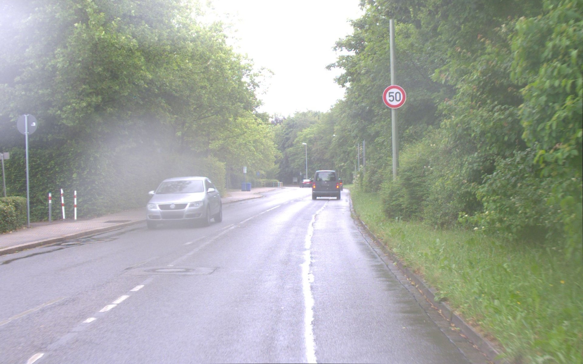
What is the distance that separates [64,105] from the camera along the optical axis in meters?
41.1

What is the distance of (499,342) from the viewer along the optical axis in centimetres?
856

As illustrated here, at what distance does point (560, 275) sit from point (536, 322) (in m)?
2.86

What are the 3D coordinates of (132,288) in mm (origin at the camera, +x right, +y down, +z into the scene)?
(-2051, 1430, 13598)

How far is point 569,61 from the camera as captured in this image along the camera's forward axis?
908cm

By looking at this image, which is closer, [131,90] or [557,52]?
[557,52]

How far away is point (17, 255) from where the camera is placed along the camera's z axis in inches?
813

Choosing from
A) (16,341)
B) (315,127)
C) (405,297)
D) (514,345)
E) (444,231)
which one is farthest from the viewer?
(315,127)

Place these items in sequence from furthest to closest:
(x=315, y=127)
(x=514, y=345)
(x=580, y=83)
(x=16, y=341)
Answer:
(x=315, y=127), (x=16, y=341), (x=580, y=83), (x=514, y=345)

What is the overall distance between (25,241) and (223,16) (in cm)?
3779

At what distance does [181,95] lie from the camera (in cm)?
4462

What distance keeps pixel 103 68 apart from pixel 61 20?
7.30ft

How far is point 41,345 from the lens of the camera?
9063 millimetres

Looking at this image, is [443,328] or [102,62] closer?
[443,328]

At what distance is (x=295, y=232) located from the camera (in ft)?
85.2

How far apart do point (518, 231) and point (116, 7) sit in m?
25.2

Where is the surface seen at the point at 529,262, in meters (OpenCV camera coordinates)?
(2.93, 1.03, 12.72)

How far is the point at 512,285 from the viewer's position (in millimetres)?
10512

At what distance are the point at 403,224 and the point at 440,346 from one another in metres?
13.2

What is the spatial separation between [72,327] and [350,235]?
1516 cm

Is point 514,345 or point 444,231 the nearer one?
point 514,345

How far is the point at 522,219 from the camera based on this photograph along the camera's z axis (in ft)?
40.6

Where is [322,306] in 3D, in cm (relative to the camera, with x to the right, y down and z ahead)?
(36, 142, 1156)
